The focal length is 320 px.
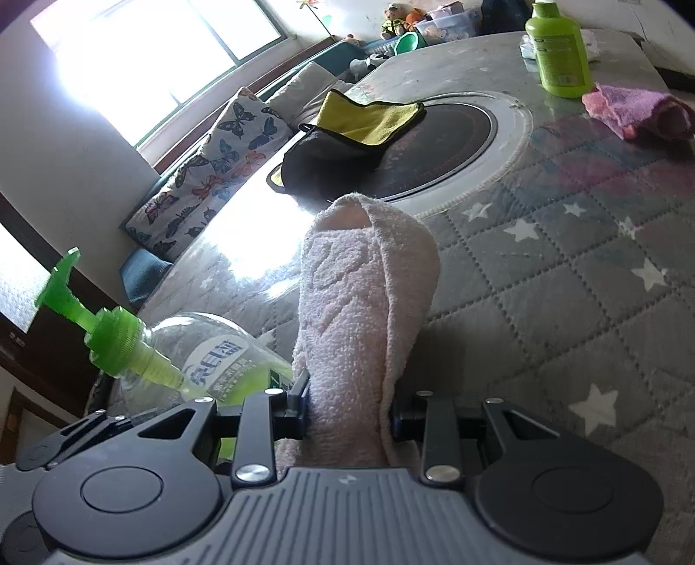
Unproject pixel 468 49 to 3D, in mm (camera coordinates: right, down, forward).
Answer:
(275, -564, 526)

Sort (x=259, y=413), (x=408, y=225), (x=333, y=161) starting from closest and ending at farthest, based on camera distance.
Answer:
(x=259, y=413), (x=408, y=225), (x=333, y=161)

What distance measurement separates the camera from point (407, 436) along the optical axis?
0.091 meters

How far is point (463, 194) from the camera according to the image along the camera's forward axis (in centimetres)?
24.9

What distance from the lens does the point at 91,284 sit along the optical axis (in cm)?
146.0

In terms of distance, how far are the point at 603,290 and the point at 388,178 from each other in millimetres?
249

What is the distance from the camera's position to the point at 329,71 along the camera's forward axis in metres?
1.911

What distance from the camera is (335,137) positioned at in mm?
372

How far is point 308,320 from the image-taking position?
0.133 m

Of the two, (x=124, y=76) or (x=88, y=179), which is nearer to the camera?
(x=88, y=179)

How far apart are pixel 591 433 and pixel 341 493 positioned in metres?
0.130

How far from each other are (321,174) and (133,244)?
1.714 meters

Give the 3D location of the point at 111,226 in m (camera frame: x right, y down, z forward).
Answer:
(-1.357, -0.430, 1.477)

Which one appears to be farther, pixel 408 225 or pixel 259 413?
pixel 408 225

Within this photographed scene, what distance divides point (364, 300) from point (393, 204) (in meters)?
0.197

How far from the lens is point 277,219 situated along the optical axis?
393 millimetres

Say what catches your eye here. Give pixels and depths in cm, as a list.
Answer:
- pink towel (365, 296): 12.3 cm

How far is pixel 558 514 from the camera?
38mm
